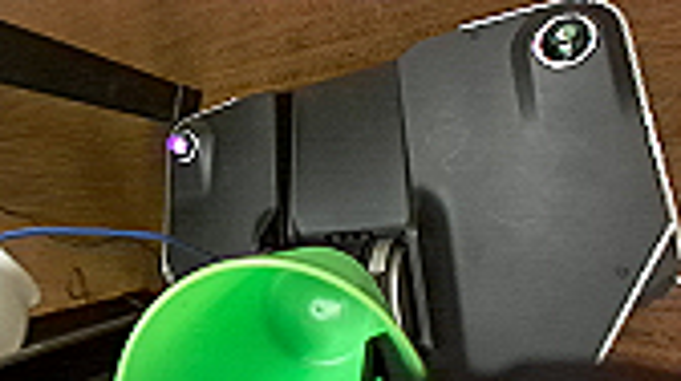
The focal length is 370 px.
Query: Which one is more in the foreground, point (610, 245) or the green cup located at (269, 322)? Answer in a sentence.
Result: When point (610, 245) and the green cup located at (269, 322) are compared by distance to the camera, the closer is the green cup located at (269, 322).
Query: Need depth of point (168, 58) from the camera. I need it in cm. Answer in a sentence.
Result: In this image, the depth of point (168, 58) is roughly 82.9 centimeters.
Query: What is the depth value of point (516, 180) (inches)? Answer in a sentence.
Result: Relative to the camera, point (516, 180) sits at a depth of 15.0 inches.
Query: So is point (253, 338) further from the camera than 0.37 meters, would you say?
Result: no
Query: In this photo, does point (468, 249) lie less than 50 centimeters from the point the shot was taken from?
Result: yes
